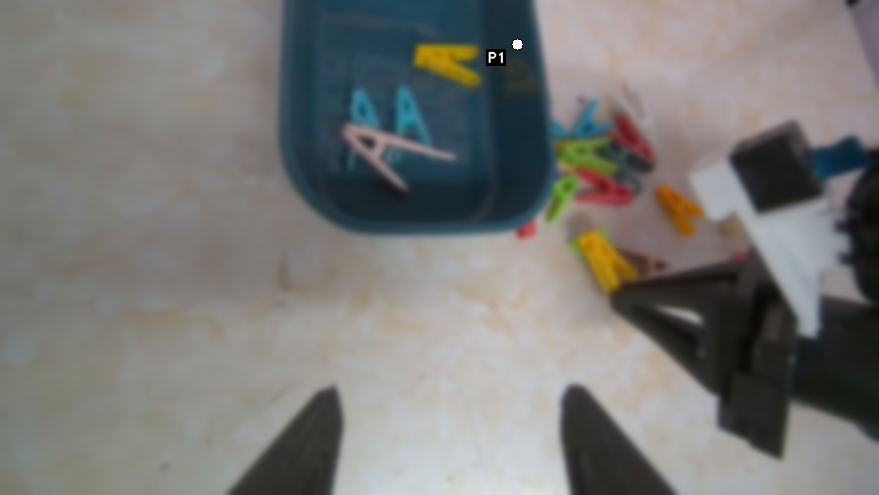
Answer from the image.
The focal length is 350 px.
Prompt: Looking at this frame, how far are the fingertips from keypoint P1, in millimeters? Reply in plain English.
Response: About 242 mm.

